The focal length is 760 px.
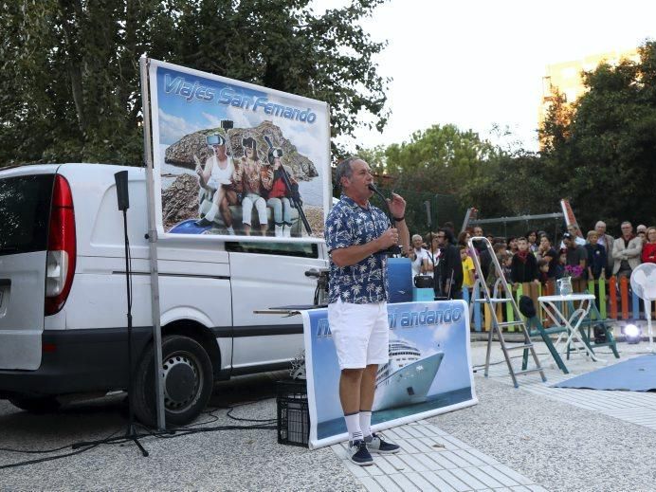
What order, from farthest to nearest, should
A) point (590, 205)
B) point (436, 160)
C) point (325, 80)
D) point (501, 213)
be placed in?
point (436, 160) > point (501, 213) > point (590, 205) > point (325, 80)

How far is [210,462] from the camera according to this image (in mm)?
5230

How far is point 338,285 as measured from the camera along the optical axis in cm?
517

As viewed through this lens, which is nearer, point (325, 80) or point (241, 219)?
point (241, 219)

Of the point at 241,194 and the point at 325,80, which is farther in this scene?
the point at 325,80

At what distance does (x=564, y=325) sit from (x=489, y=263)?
4.78 metres

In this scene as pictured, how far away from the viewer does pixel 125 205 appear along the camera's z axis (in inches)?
233

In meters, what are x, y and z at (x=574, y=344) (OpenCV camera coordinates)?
(3.73, 1.49, 11.41)

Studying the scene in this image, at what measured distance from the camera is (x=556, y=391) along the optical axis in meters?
7.70

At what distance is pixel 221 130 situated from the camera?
692 cm

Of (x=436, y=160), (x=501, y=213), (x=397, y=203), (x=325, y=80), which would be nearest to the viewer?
(x=397, y=203)

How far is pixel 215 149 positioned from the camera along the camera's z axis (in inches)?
271

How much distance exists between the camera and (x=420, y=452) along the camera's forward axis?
5.30 m

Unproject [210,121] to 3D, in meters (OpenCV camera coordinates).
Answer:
(-1.04, -1.11, 6.83)

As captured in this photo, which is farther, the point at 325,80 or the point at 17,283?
the point at 325,80

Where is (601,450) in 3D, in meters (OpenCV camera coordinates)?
(1.85, 1.39, 5.11)

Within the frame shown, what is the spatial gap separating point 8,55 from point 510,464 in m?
11.5

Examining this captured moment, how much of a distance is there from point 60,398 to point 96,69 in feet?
35.9

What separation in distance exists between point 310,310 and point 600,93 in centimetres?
2740

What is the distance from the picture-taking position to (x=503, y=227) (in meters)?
24.1

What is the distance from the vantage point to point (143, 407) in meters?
6.23

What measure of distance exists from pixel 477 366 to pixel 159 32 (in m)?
11.0

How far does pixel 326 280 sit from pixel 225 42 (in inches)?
429
